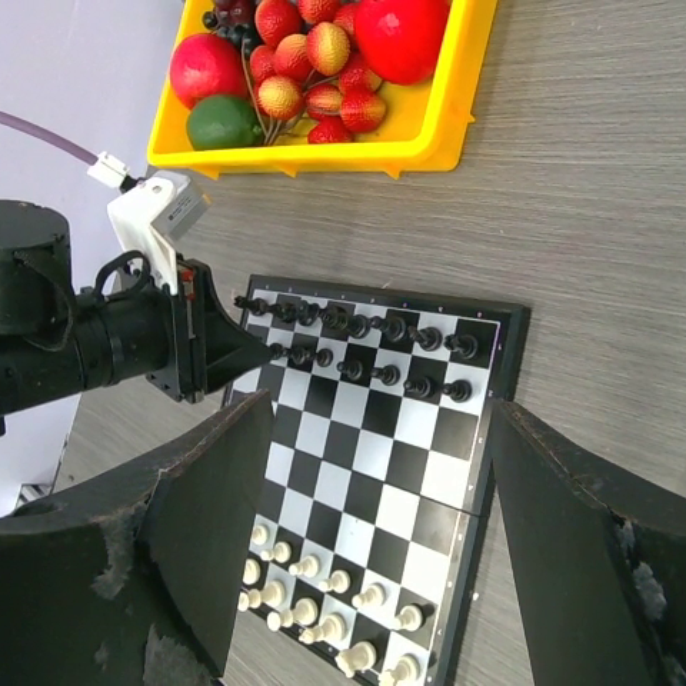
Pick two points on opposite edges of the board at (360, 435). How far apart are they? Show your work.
Actual size ~ 27.8 cm
Edges: (315, 653), (391, 292)
Size in pixels = sqrt((391 - 315)**2 + (653 - 292)**2) = 369 px
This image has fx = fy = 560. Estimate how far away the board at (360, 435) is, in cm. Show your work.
Distance = focal length * actual size / size in pixels = 560 * 27.8 / 369 = 42.2 cm
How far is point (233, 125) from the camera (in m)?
0.534
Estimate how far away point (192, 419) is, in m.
0.573
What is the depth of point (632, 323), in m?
0.339
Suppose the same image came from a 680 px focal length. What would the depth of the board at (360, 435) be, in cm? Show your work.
Distance = focal length * actual size / size in pixels = 680 * 27.8 / 369 = 51.2 cm
